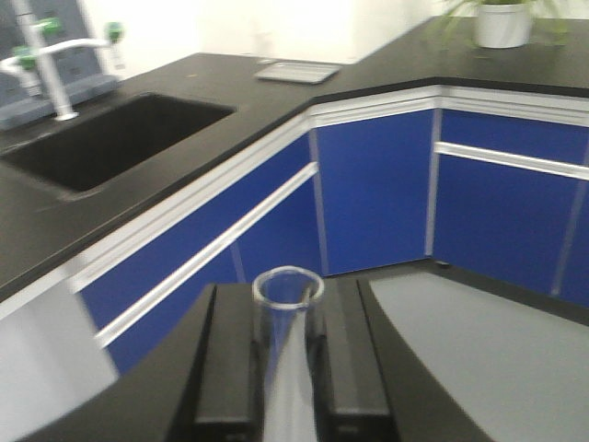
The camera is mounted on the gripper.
The spot at x=378, y=96 sits 1.26 m from the camera.
In camera coordinates, the spot at x=367, y=330 has a depth of 0.10 m.
From the lens, the spot at x=289, y=175 is about 1.27 m away.
The spot at x=302, y=141 is at a depth of 1.28 m.
The spot at x=63, y=101 sits 1.25 m from the camera.
The spot at x=271, y=101 sits 1.22 m from the camera.
